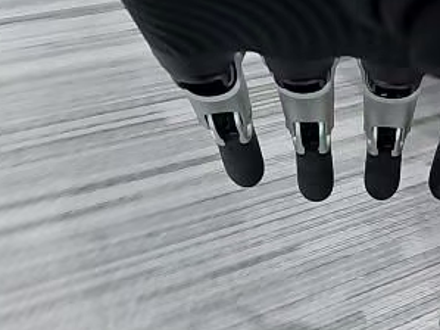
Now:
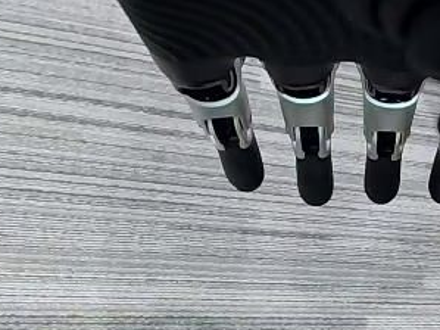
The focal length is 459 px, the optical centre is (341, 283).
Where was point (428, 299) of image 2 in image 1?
[413, 268]
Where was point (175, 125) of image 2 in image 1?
[104, 195]
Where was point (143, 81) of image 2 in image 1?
[53, 162]
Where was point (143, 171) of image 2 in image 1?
[92, 254]
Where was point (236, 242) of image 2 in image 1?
[210, 287]
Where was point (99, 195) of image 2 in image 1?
[59, 295]
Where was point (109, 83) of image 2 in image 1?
[20, 178]
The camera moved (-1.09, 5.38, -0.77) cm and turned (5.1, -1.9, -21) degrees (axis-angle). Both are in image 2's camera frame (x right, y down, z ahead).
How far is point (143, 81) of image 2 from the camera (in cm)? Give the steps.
Same point in image 1: (53, 162)
Lens distortion: small
Corrected for the turn = (53, 162) rotated by (-5.1, 1.9, 21) degrees = (133, 118)
Disparity in y = 118 − 81 = 37 px
Pixels from centre = 118 − 283 = -165 px
Depth = (focal length × move down − pixels from centre × move ahead) / disparity = (459 × 5.38 − (-165) × (-0.77)) / 37 = (2469.42 − 127.05) / 37 = 2342.37 / 37 = 63.3 cm
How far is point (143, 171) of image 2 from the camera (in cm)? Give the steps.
Same point in image 1: (92, 254)
Lens distortion: small
Corrected for the turn = (92, 254) rotated by (-5.1, 1.9, 21) degrees = (132, 212)
Disparity in y = 212 − 171 = 41 px
Pixels from centre = 212 − 283 = -71 px
Depth = (focal length × move down − pixels from centre × move ahead) / disparity = (459 × 5.38 − (-71) × (-0.77)) / 41 = (2469.42 − 54.67) / 41 = 2414.75 / 41 = 58.9 cm
